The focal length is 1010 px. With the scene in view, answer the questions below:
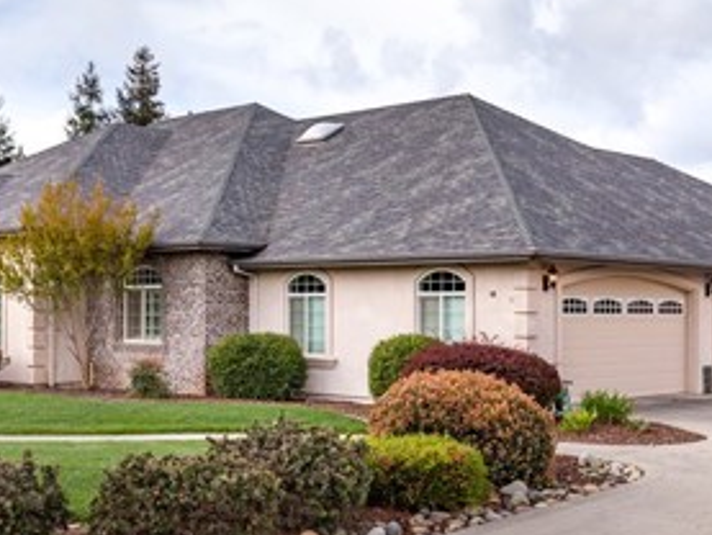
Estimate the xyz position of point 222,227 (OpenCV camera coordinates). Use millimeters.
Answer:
(-2613, -751, 20340)

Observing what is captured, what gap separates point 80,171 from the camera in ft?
79.4

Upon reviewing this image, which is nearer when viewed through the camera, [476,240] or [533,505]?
[533,505]

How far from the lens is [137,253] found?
20.2m

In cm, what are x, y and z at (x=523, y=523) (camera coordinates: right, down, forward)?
(143, 219, 836)

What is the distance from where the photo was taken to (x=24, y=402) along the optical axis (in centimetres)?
1725

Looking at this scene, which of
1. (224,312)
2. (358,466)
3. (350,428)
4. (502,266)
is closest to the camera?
(358,466)

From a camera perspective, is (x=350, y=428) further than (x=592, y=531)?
Yes

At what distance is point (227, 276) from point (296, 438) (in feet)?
40.7

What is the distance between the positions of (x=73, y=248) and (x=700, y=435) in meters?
12.4

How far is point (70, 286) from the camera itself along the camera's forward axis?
20.7 metres

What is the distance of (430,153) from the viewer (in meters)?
21.4

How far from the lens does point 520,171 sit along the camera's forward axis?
19.9 m

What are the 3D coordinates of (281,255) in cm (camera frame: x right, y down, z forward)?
(-140, -19, 1955)

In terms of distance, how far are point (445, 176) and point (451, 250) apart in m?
3.36

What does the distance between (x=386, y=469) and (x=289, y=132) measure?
18114 millimetres

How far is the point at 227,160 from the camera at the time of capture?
23.0 meters

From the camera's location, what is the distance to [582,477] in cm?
1033

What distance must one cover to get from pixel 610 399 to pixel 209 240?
8.63 meters

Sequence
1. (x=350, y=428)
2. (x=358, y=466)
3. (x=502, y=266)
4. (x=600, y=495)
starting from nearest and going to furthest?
(x=358, y=466) → (x=600, y=495) → (x=350, y=428) → (x=502, y=266)

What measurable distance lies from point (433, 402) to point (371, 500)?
1496 millimetres

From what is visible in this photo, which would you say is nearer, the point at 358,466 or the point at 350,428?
the point at 358,466

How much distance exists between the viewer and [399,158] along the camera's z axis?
2190 cm
